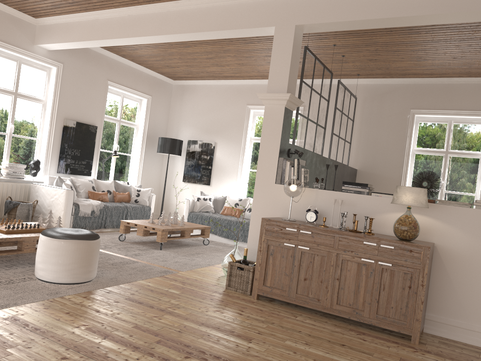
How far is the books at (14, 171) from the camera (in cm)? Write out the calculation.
Opposite edges: (1, 169), (25, 171)
Physical size ≈ 35.5 cm
Size in pixels = √((25 − 1)² + (171 − 169)²) = 24 px
Focal length ≈ 420 px
Distance = focal length × physical size ÷ size in pixels = 420 × 35.5 ÷ 24 = 621.2 cm
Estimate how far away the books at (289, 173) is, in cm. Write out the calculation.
Opposite edges: (286, 160), (284, 183)
Physical size ≈ 23.1 cm
Size in pixels = √((286 − 284)² + (183 − 160)²) = 23 px
Distance = focal length × physical size ÷ size in pixels = 420 × 23.1 ÷ 23 = 421.8 cm
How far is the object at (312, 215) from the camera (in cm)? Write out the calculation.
Opposite edges: (311, 206), (311, 223)
Physical size ≈ 15.5 cm
Size in pixels = 223 − 206 = 17 px
Distance = focal length × physical size ÷ size in pixels = 420 × 15.5 ÷ 17 = 382.9 cm
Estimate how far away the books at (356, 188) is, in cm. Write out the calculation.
Opposite edges: (342, 187), (373, 189)
Physical size ≈ 30.0 cm
Size in pixels = √((373 − 342)² + (189 − 187)²) = 31 px
Distance = focal length × physical size ÷ size in pixels = 420 × 30.0 ÷ 31 = 406.5 cm
